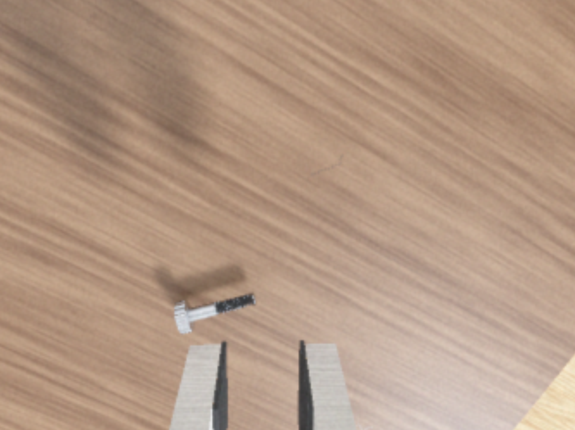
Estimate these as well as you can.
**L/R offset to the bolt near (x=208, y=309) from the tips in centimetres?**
1.6cm to the left

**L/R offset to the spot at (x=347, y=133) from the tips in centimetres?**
2.4cm to the right

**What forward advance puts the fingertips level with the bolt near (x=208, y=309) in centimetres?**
3.2cm

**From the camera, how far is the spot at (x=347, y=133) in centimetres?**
14.9cm

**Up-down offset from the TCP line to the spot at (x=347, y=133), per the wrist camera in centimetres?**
5.2cm up

